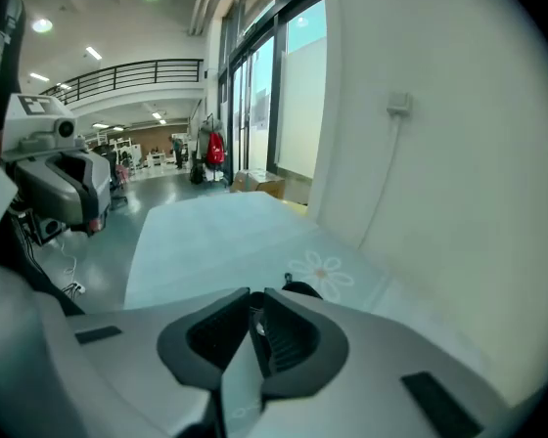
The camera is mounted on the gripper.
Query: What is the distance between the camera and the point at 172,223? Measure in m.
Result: Somewhere near 0.443 m.
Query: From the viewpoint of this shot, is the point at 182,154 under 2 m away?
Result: Nope.
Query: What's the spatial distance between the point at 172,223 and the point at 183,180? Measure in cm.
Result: About 346.1 cm, straight-line.
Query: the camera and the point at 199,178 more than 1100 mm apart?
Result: Yep.
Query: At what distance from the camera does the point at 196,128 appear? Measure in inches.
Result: The point at 196,128 sits about 127.2 in away.
